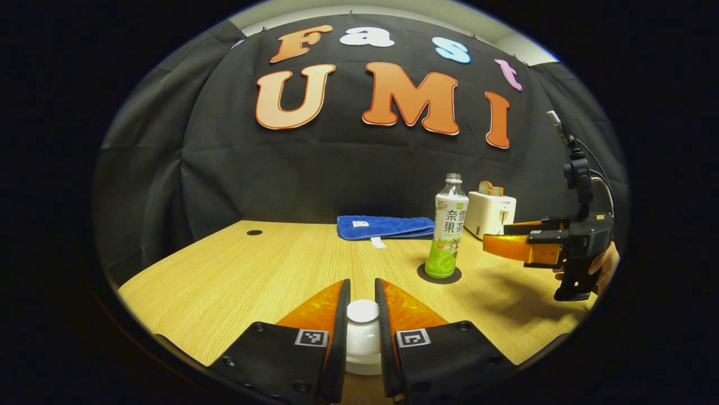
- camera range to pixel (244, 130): 0.508 m
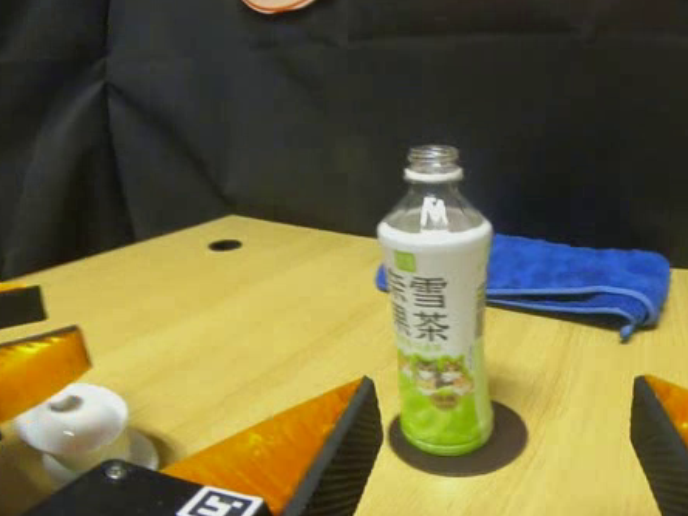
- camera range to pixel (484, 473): 0.279 m
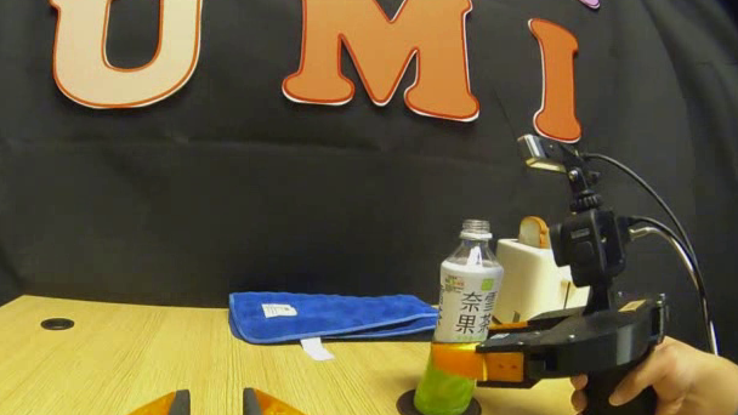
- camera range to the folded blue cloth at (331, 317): 0.585 m
